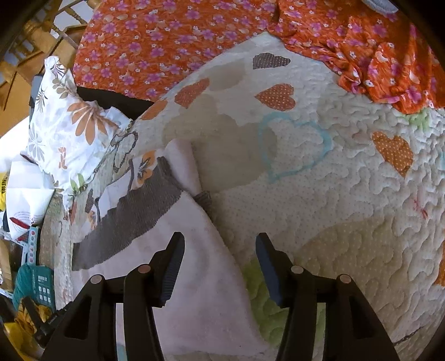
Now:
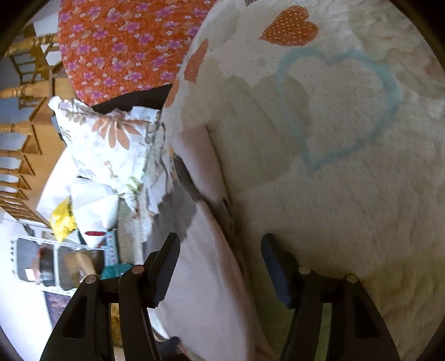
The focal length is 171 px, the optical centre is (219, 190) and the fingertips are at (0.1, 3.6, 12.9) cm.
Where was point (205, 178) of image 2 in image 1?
[190, 177]
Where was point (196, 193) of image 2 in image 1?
[180, 186]
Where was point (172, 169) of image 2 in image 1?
[142, 170]
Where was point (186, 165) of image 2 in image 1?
[171, 165]
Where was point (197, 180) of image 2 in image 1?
[182, 176]
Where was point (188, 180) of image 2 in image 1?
[171, 176]
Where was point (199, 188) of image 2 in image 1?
[182, 183]
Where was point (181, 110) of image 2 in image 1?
[164, 125]
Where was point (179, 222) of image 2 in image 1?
[147, 214]
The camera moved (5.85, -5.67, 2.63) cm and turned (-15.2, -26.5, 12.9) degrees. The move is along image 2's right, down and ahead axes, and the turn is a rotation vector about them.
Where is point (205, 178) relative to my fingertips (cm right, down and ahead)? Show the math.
In image 1: (190, 177)
Lens distortion: small
Without the rotation = (190, 177) rotated by (15.2, 26.5, -12.9) degrees = (263, 126)
Disparity in x = 263 - 205 = 58 px
Pixels from centre = 263 - 219 = 44 px
Depth = (focal length · move right - pixels from centre · move ahead) / disparity = (171 · 5.85 - 44 · 2.63) / 58 = (1000.35 - 115.72) / 58 = 884.63 / 58 = 15.3 cm
Right of the camera = (x - centre x) · depth / focal length = (205 - 219) · 15.3 / 171 = -1.3 cm
Down from the camera = (y - centre y) · depth / focal length = (178 - 190) · 15.3 / 171 = -1.1 cm
Offset = (right, down, depth) - fingertips = (-1.3, -1.1, 15.3) - (0.1, 3.6, 12.9) = (-1.4, -4.7, 2.4) cm
Between the fingers? no
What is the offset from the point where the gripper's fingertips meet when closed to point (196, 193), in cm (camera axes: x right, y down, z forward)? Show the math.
In image 1: (180, 186)
Lens distortion: small
Without the rotation = (180, 186) rotated by (15.2, 26.5, -12.9) degrees = (255, 139)
Disparity in x = 255 - 196 = 59 px
Pixels from centre = 255 - 219 = 36 px
Depth = (focal length · move right - pixels from centre · move ahead) / disparity = (171 · 5.85 - 36 · 2.63) / 59 = (1000.35 - 94.68) / 59 = 905.67 / 59 = 15.4 cm
Right of the camera = (x - centre x) · depth / focal length = (196 - 219) · 15.4 / 171 = -2.1 cm
Down from the camera = (y - centre y) · depth / focal length = (193 - 190) · 15.4 / 171 = 0.3 cm
Offset = (right, down, depth) - fingertips = (-2.1, 0.3, 15.4) - (0.1, 3.6, 12.9) = (-2.2, -3.3, 2.5) cm
Between the fingers? no
